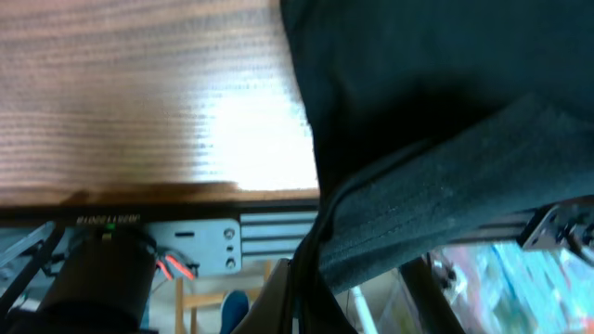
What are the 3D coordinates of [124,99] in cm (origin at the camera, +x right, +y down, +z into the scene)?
(-11.7, -4.6, 20.2)

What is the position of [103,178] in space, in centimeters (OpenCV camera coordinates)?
(-15.3, 0.8, 23.4)

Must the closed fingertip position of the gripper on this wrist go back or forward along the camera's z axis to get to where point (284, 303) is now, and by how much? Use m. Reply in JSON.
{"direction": "back", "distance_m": 0.029}

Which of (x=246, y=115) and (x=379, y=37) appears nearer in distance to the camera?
(x=379, y=37)

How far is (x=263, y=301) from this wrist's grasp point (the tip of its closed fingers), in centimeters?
3.1

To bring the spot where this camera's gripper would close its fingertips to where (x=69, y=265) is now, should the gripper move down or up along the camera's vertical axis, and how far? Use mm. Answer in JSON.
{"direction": "down", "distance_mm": 31}

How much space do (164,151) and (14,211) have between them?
0.447ft

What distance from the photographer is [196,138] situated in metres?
0.23

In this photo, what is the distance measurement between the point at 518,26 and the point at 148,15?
0.23 m

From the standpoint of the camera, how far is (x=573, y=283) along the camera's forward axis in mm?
944

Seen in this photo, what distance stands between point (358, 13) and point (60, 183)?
25.0cm

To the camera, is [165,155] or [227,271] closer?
[165,155]

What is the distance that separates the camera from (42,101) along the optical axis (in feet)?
0.64

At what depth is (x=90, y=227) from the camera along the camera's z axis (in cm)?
22.2

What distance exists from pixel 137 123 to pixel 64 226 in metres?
0.10

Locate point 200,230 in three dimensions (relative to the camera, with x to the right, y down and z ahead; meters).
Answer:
(-0.080, 0.051, 0.246)

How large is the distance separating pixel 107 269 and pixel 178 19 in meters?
0.17

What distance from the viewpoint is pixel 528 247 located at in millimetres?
324

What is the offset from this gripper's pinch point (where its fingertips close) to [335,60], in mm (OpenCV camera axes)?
(24, -101, 93)

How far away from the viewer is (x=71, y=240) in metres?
0.22

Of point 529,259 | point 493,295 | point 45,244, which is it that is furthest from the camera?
point 493,295

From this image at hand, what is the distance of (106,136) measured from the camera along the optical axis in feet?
0.71

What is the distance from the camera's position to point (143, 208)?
251 millimetres

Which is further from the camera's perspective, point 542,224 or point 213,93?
point 542,224

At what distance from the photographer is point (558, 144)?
20.2 centimetres

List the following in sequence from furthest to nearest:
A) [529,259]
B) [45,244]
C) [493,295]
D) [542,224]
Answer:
1. [493,295]
2. [529,259]
3. [542,224]
4. [45,244]

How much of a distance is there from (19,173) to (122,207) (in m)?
0.07
